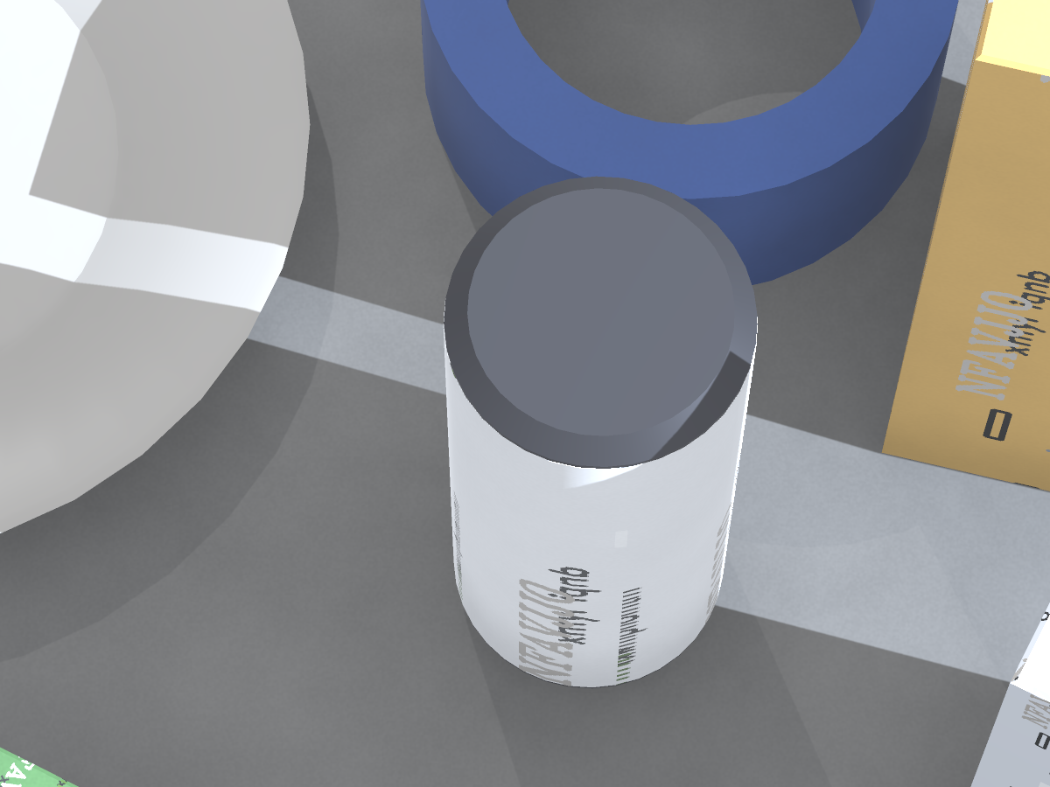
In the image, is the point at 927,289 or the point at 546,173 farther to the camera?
the point at 546,173

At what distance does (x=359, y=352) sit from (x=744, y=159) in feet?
0.302

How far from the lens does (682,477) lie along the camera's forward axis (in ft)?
2.323

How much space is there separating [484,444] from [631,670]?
10.9cm

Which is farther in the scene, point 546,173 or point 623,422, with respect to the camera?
point 546,173

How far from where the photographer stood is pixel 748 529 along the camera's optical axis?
2.707 ft

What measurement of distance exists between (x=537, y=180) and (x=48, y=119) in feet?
0.357

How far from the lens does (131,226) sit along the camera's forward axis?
84.1cm

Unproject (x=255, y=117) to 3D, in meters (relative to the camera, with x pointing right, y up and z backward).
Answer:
(-0.055, 0.056, -0.841)

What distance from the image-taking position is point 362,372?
83.7 centimetres

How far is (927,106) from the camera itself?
831 mm

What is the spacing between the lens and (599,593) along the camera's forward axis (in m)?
0.754

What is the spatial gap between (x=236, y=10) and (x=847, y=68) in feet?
0.425

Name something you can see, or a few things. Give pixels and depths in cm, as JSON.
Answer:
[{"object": "can", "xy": [595, 426], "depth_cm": 69.0}]

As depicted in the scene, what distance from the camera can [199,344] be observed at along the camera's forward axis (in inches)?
32.37

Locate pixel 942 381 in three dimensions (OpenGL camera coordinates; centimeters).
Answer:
(7.9, 0.2, -78.8)

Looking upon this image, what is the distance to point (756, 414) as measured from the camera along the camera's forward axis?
83.4 cm

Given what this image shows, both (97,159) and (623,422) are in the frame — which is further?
(97,159)
